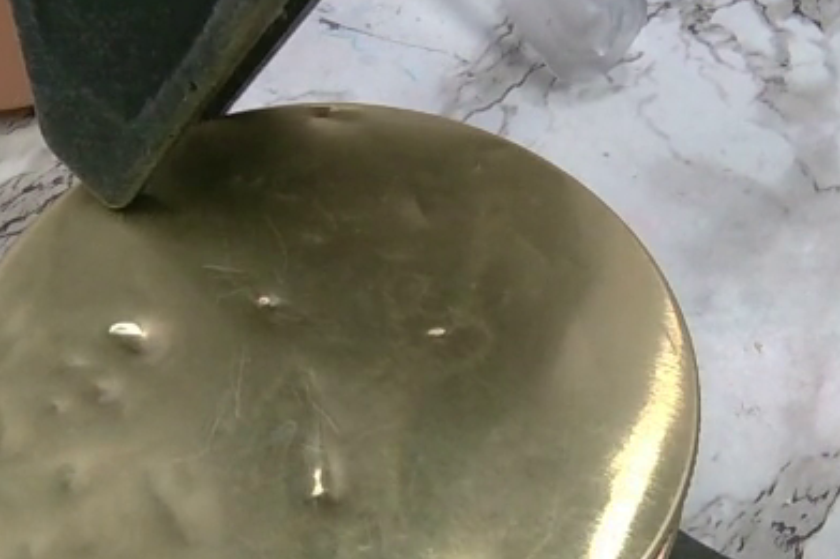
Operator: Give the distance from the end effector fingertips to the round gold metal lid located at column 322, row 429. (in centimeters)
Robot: around 6.5 centimetres
